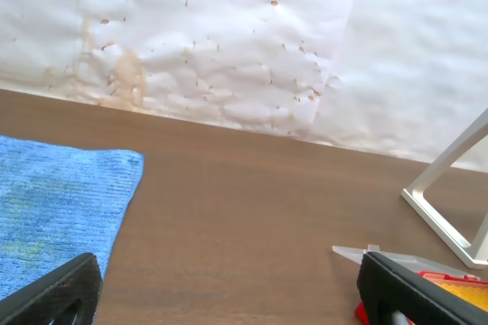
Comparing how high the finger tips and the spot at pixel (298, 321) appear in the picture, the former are higher.
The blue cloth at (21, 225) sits 29.1 centimeters from the gripper's fingertips.
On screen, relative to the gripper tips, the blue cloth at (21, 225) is higher.
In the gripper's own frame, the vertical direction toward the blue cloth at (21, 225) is down.
